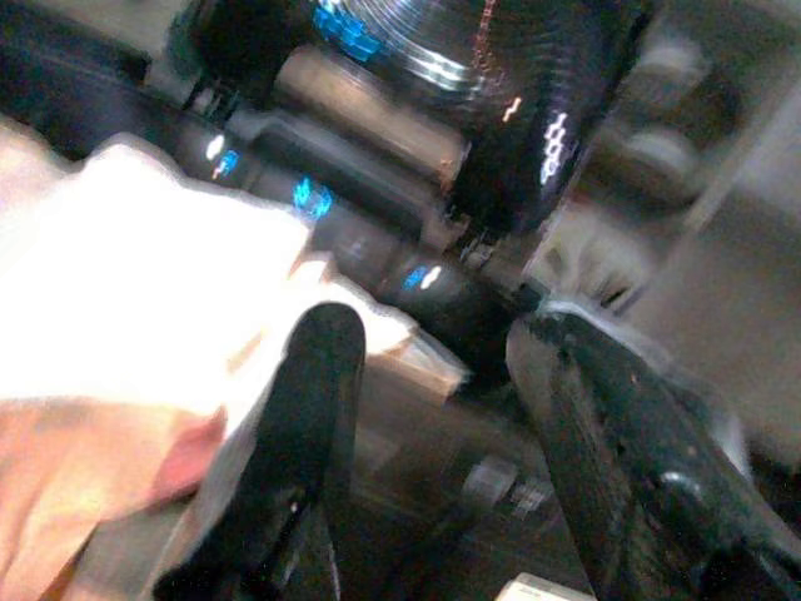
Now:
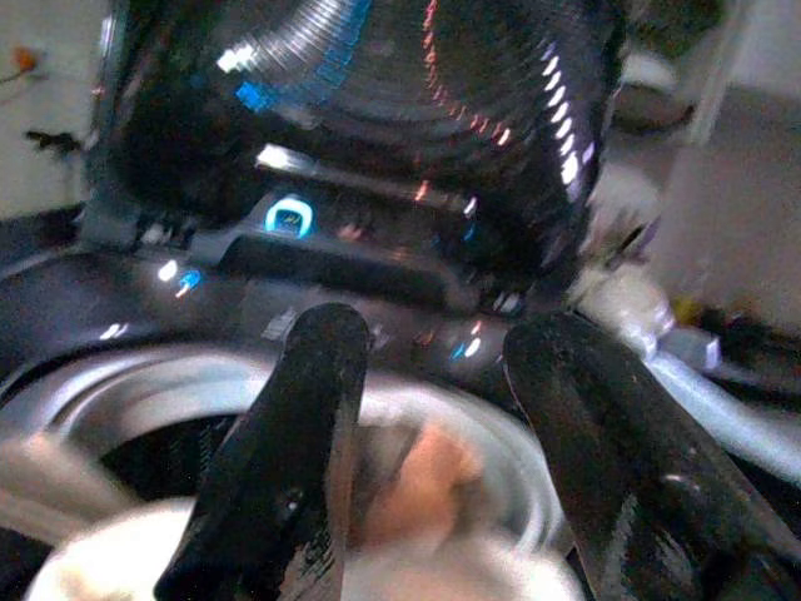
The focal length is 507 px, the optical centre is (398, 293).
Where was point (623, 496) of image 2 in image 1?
on the gripper
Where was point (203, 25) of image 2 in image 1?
out of view
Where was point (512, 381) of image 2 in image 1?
on the gripper
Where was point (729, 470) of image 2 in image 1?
on the gripper
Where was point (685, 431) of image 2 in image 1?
on the gripper
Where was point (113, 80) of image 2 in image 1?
out of view
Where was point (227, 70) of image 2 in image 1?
out of view
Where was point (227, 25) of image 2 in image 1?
out of view
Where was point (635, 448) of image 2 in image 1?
on the gripper
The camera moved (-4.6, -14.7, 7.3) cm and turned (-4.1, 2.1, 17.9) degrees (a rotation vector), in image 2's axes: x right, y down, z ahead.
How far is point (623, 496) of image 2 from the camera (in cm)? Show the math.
In image 1: it moves with the camera, so can't triangulate
Depth ≈ 6.3 cm
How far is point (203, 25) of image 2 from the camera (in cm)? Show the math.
In image 1: out of view, so can't triangulate
Depth ≈ 45.5 cm
